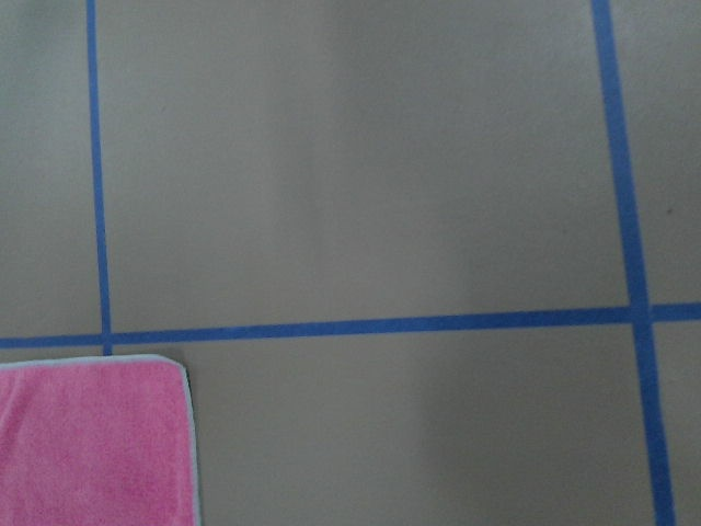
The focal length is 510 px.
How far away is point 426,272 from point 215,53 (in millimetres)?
244

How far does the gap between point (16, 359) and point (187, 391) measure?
195mm

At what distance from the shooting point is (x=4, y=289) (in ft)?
1.55

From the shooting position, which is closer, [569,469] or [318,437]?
[569,469]

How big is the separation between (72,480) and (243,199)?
0.29 metres

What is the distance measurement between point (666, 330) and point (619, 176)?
0.09 metres

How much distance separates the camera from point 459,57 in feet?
1.09

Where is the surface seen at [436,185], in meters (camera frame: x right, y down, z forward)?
(0.056, -0.050, 0.333)

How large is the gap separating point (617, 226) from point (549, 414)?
0.12 meters

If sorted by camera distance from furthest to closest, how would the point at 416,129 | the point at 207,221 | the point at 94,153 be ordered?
the point at 94,153 → the point at 207,221 → the point at 416,129

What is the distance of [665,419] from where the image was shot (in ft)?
0.92

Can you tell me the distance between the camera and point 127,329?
1.377ft

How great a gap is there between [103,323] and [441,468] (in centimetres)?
30.0

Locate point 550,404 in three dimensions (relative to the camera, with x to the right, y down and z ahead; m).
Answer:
(0.120, 0.086, 0.303)

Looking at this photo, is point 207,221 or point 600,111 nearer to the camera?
point 600,111

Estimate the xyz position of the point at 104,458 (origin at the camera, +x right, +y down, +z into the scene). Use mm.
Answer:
(-205, 164, 420)

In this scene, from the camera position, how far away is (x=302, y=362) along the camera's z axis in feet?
1.19

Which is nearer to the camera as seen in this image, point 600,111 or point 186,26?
point 600,111

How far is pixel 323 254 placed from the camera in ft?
1.18

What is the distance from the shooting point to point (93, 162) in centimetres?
44.2

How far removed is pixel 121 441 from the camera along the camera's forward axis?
41.5cm

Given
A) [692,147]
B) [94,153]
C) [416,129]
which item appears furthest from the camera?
[94,153]

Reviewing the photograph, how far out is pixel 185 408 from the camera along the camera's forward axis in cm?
39.4
